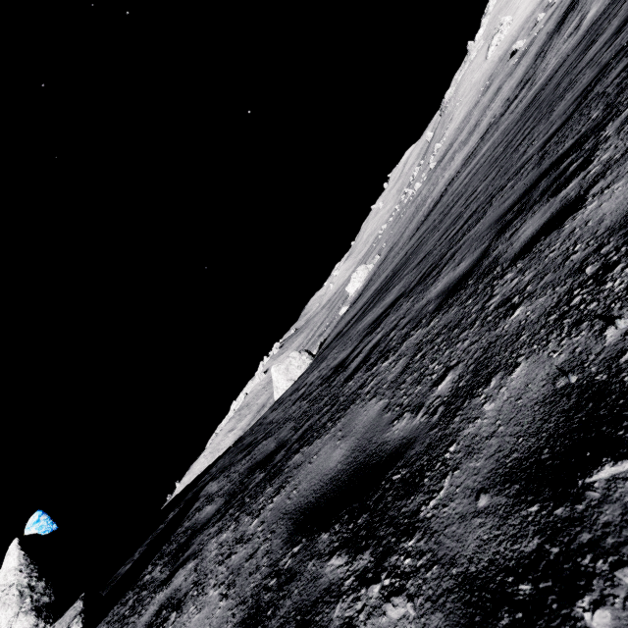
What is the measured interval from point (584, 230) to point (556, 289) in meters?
0.54

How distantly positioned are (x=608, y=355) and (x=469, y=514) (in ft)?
2.29

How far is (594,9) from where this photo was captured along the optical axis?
64.8ft

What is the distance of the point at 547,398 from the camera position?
1125 millimetres

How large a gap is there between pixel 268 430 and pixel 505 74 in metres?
71.6

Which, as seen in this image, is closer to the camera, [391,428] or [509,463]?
[509,463]

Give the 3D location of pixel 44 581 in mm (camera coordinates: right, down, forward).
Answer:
(-5928, 5884, 6910)

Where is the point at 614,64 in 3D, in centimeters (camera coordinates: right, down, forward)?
(482, -400, 503)

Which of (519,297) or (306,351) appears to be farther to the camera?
(306,351)

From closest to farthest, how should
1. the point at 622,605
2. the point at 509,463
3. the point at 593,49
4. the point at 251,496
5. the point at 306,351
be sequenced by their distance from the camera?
the point at 622,605
the point at 509,463
the point at 251,496
the point at 593,49
the point at 306,351

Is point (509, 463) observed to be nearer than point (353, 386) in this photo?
Yes

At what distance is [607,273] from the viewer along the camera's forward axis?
1.36m

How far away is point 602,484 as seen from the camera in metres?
0.76

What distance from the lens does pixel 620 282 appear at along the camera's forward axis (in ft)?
4.10

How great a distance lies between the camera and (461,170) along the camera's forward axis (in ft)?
97.1

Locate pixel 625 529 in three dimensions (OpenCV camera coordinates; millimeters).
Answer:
(656, 454, 662)

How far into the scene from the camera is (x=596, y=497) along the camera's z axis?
29.7 inches

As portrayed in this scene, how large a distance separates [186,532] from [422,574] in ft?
21.4

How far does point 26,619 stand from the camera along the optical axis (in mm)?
6410

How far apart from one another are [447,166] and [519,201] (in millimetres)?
49240

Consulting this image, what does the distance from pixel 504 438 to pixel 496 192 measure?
632 cm

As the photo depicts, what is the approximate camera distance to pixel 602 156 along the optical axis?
246 centimetres

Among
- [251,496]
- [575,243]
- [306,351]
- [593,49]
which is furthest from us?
[306,351]
